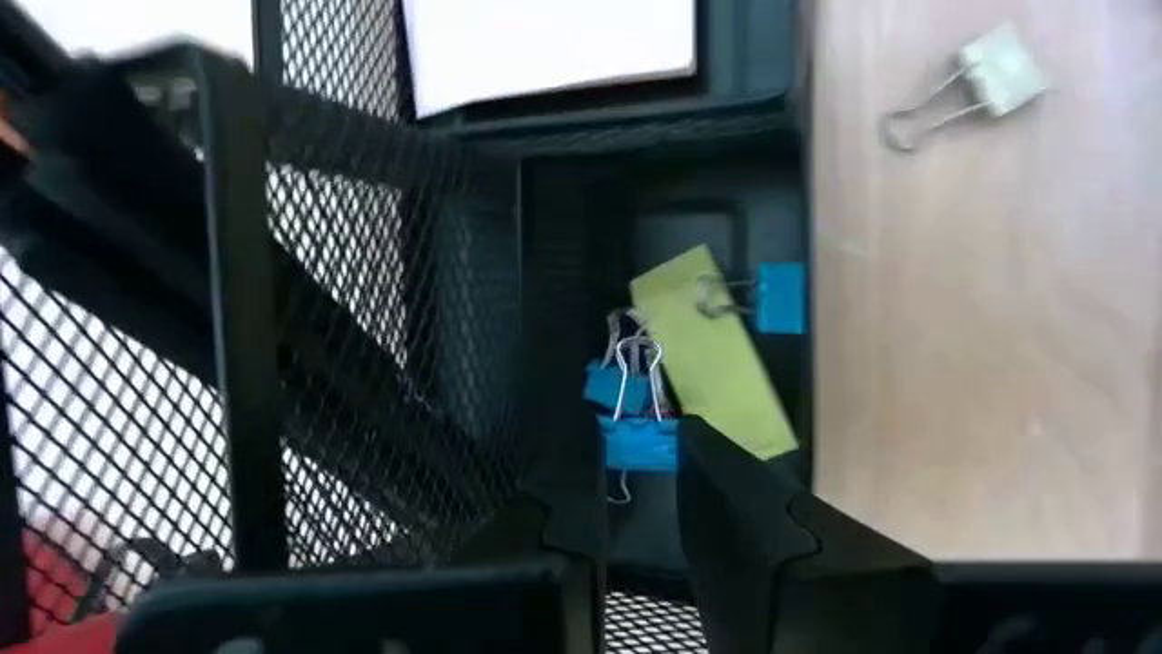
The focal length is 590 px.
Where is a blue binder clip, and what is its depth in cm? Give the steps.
Location: (640, 436)
Edge pixels: (627, 339), (643, 470)
Span in the image = sqrt((643 - 627)^2 + (470 - 339)^2) = 132 px
Actual span: about 3.1 cm
Depth = focal length * actual span / span in the image = 590 * 3.1 / 132 = 13.9 cm
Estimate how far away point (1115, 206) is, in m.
0.109
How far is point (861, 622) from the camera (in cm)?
4.5
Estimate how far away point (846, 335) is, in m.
0.129
